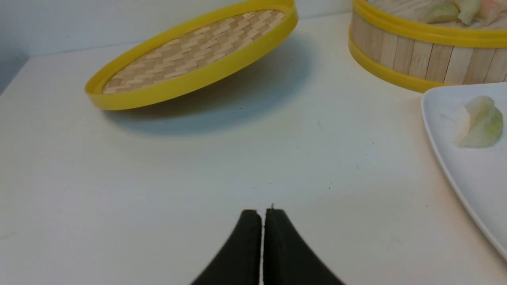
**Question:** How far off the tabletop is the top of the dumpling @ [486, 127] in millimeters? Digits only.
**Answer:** 31

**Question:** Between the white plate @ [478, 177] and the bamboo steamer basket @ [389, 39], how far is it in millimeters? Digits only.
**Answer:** 171

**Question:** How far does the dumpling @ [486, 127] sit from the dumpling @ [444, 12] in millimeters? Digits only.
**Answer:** 195

